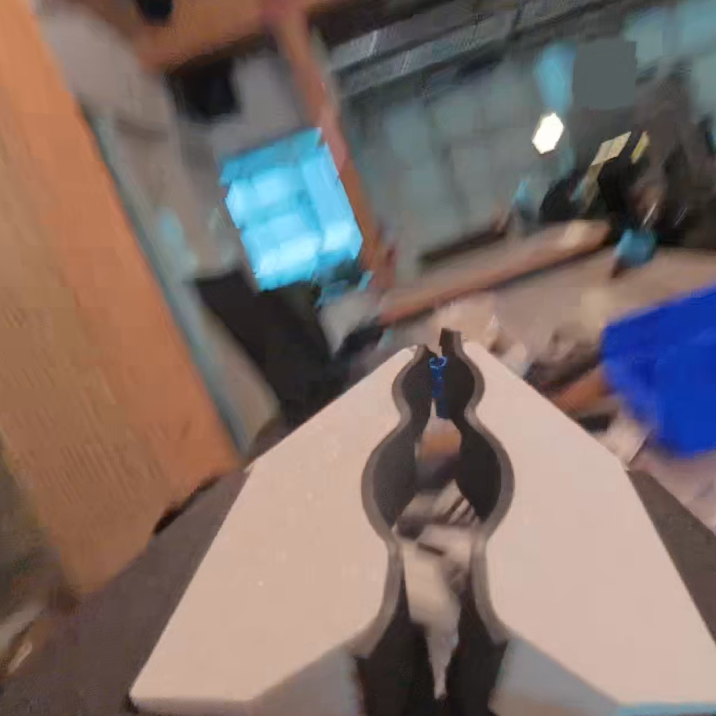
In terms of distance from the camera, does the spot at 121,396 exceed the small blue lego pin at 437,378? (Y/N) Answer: Y
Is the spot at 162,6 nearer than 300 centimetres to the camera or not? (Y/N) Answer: N
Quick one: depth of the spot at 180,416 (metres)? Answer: About 0.827 metres
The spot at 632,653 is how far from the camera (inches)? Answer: About 2.5 inches
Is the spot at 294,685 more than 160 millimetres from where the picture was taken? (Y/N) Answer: N
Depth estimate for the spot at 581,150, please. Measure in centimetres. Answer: About 382.9 centimetres
